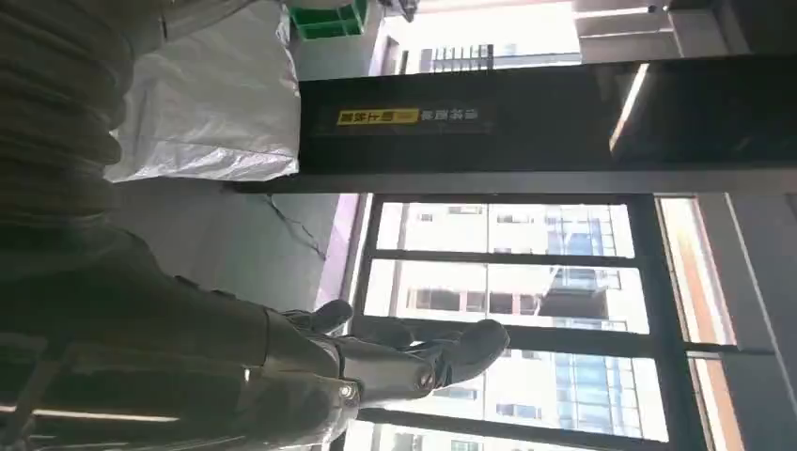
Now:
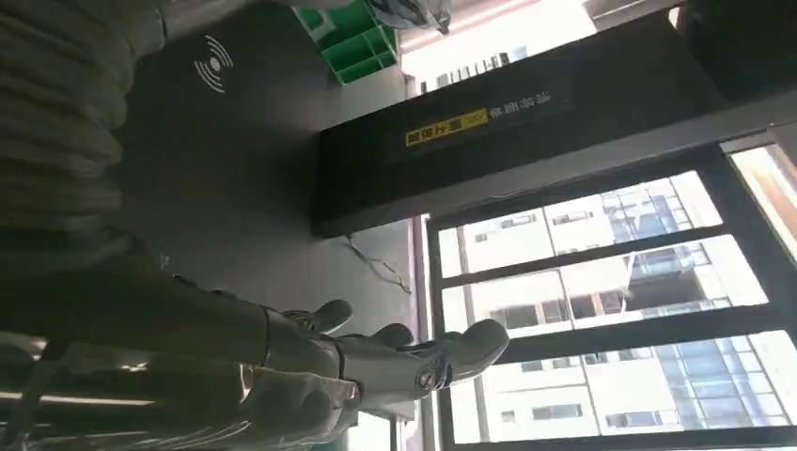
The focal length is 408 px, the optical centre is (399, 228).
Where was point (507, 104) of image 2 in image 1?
[439, 110]
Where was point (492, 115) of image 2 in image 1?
[422, 116]
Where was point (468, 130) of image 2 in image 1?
[397, 125]
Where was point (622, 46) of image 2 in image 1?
[552, 85]
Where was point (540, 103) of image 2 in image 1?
[467, 119]
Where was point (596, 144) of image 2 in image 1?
[501, 170]
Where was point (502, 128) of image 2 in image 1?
[425, 132]
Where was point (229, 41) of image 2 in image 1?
out of view
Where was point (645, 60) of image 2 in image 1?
[565, 104]
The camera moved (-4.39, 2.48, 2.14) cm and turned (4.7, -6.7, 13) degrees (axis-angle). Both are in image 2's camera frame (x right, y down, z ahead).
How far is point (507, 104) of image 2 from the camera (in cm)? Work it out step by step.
Same point in image 1: (439, 110)
Lens distortion: small
Without the rotation = (439, 110) rotated by (-4.7, 6.7, -13) degrees = (462, 133)
Disparity in x = 462 - 507 = -45 px
Pixels from centre = 462 - 399 = 63 px
Depth = (focal length × move right - pixels from centre × move ahead) / disparity = (408 × (-4.39) - 63 × 2.14) / (-45) = (-1791.12 - 134.82) / (-45) = -1925.94 / (-45) = 42.8 cm
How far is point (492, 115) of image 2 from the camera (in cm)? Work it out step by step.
Same point in image 1: (422, 116)
Lens distortion: small
Without the rotation = (422, 116) rotated by (-4.7, 6.7, -13) degrees = (447, 142)
Disparity in x = 447 - 492 = -45 px
Pixels from centre = 447 - 399 = 48 px
Depth = (focal length × move right - pixels from centre × move ahead) / disparity = (408 × (-4.39) - 48 × 2.14) / (-45) = (-1791.12 - 102.72) / (-45) = -1893.84 / (-45) = 42.1 cm
